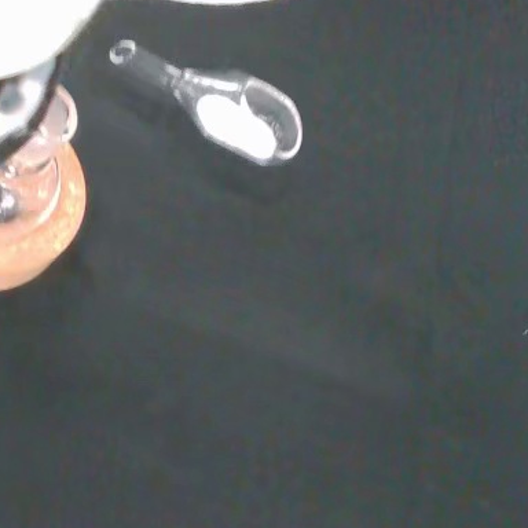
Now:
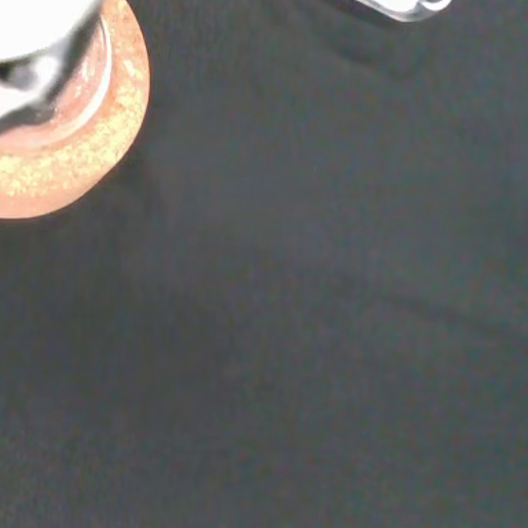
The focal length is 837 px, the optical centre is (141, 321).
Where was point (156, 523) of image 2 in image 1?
[87, 521]
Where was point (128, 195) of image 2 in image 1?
[69, 278]
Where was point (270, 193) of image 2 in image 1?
[172, 281]
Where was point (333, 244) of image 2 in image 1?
[219, 319]
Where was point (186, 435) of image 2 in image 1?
[111, 455]
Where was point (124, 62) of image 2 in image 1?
[68, 184]
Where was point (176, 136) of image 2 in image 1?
[104, 238]
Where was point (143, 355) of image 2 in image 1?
[79, 394]
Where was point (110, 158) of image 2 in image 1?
[58, 247]
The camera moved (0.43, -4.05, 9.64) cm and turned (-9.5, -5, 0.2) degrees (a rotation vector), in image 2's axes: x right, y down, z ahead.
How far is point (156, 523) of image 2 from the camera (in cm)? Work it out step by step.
Same point in image 1: (87, 521)
Lens distortion: small
Without the rotation = (87, 521) rotated by (9.5, 5, -0.2) degrees = (161, 378)
Shift in y = 378 - 523 = -145 px
Pixels from centre = 378 - 321 = 57 px
Depth = (focal length * move down - pixels from centre * move ahead) / shift = (837 * (-4.05) - 57 * 9.64) / (-145) = (-3389.85 - 549.48) / (-145) = -3939.33 / (-145) = 27.2 cm
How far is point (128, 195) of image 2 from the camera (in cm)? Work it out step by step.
Same point in image 1: (69, 278)
Lens distortion: small
Without the rotation = (69, 278) rotated by (9.5, 5, -0.2) degrees = (141, 137)
Shift in y = 137 - 195 = -58 px
Pixels from centre = 137 - 321 = -184 px
Depth = (focal length * move down - pixels from centre * move ahead) / shift = (837 * (-4.05) - (-184) * 9.64) / (-58) = (-3389.85 - (-1773.76)) / (-58) = -1616.09 / (-58) = 27.9 cm
